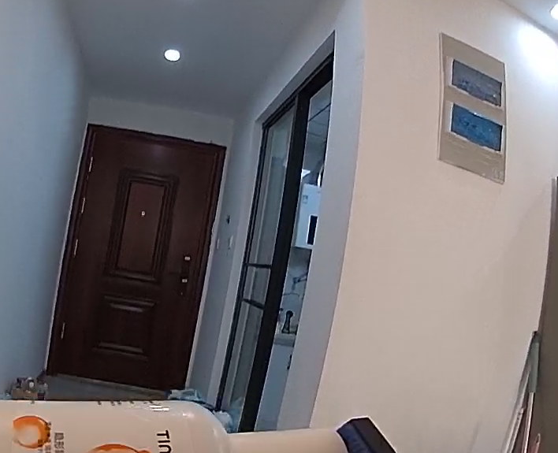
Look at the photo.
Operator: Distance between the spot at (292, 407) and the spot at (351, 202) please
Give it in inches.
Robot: Roughly 28.7 inches in a straight line.
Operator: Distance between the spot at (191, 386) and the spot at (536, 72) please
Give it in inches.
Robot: Roughly 130.6 inches in a straight line.
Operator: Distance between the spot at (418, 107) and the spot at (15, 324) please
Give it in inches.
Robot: Roughly 90.4 inches in a straight line.
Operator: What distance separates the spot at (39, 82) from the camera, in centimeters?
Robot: 210.1 centimeters.
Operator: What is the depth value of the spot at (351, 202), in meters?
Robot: 1.541 meters from the camera.
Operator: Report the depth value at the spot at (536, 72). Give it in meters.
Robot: 1.838 meters or so.
